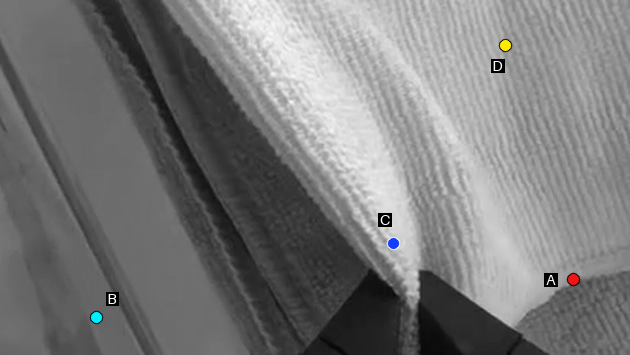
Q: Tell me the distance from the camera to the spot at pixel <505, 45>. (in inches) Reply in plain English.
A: It's 5.2 in away.
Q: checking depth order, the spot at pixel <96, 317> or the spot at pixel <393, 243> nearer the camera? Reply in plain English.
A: The nearer one is the spot at pixel <393, 243>.
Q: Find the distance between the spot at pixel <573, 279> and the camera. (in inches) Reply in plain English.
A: Its depth is about 5.2 in.
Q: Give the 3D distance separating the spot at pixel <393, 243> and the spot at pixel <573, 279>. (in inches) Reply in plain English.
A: The distance is about 2.6 in.
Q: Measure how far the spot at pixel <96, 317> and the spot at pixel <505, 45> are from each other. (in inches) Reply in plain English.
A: Roughly 6.3 in.
